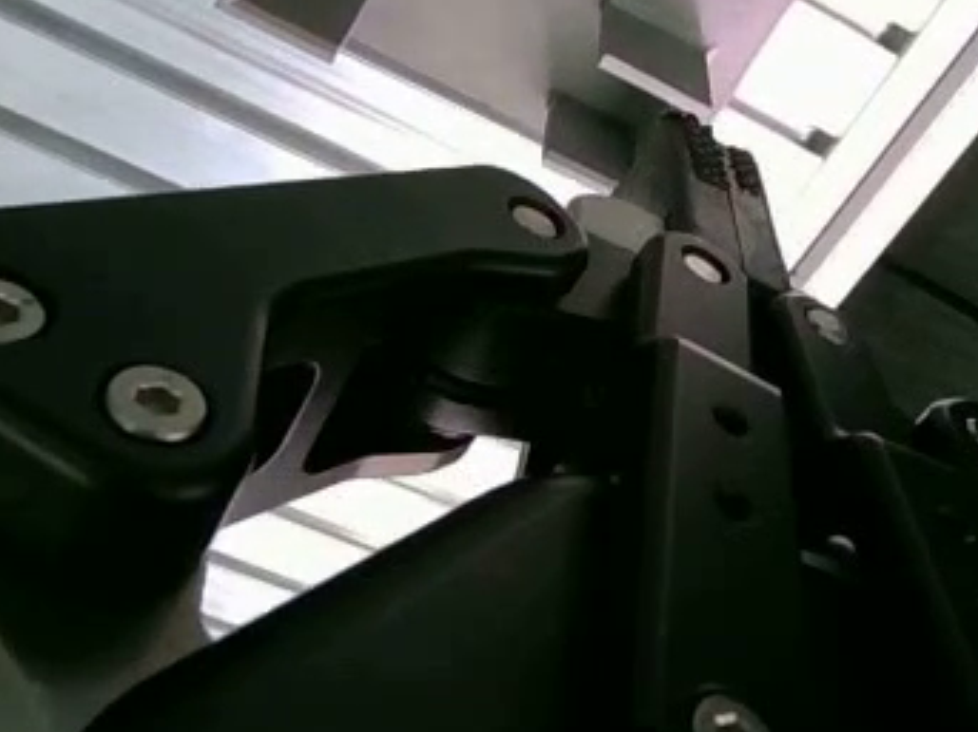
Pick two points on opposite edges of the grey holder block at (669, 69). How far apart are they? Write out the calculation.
Physical span ≈ 3.4 cm
Edges: (600, 32), (711, 91)
Span in the image = √((711 − 600)² + (91 − 32)²) = 126 px
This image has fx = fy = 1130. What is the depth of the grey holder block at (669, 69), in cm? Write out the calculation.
Distance = focal length × physical span ÷ span in the image = 1130 × 3.4 ÷ 126 = 30.5 cm
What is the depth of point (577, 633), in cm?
7.6
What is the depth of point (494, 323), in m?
0.112
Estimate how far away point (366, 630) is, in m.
0.069
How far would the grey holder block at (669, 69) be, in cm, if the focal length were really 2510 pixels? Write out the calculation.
Distance = focal length × physical span ÷ span in the image = 2510 × 3.4 ÷ 126 = 67.7 cm
